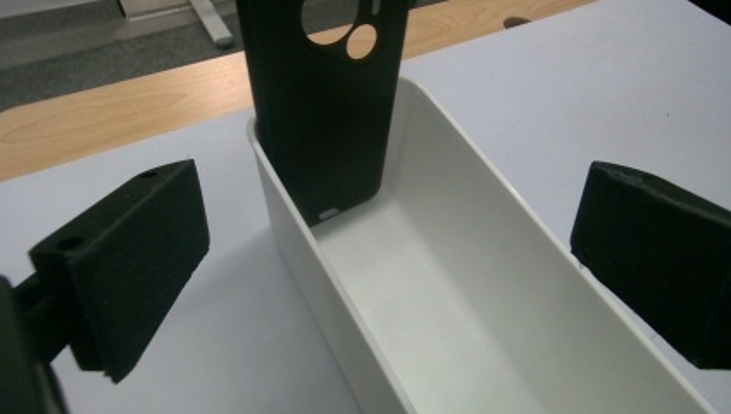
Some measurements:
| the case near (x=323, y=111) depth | 19 cm |
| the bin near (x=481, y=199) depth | 19 cm |
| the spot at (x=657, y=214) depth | 7 cm |
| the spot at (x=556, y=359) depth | 18 cm |
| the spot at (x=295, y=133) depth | 18 cm |
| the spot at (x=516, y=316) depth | 20 cm |
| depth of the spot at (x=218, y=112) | 33 cm |
